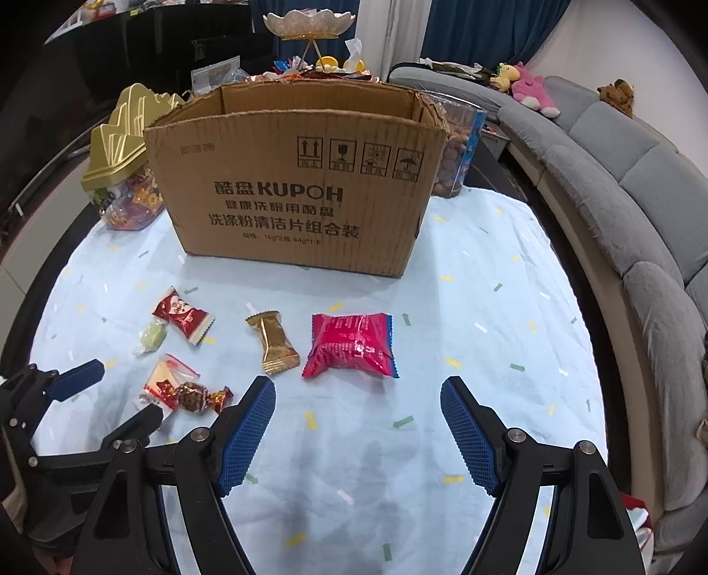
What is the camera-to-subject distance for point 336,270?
26.1 cm

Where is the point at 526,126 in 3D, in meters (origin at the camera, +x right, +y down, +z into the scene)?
(0.890, -0.944, 1.007)

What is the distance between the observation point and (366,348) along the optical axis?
18.3 cm

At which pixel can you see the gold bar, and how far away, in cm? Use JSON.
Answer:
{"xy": [272, 343], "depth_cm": 19.8}

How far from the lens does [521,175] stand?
128.1 cm

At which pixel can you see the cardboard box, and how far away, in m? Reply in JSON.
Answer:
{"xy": [300, 194], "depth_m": 0.188}

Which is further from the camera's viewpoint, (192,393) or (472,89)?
(472,89)

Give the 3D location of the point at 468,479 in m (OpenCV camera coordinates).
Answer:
(0.082, 0.131, 0.161)

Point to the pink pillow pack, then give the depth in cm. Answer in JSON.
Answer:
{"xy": [349, 345], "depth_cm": 18.3}

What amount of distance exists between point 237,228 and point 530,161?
145.5cm

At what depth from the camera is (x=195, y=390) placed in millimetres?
167

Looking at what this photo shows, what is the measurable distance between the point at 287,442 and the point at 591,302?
1126mm

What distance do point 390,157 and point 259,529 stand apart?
10.40 inches

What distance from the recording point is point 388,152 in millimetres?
154

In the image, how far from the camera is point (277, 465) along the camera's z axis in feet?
0.526

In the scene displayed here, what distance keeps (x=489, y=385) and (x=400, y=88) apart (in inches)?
12.02

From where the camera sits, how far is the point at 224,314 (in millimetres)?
222

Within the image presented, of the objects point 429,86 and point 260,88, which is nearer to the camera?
point 260,88

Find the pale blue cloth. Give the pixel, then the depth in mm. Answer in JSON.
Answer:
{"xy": [509, 274], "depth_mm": 283}

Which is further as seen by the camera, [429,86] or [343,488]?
[429,86]

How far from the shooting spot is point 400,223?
0.203 m
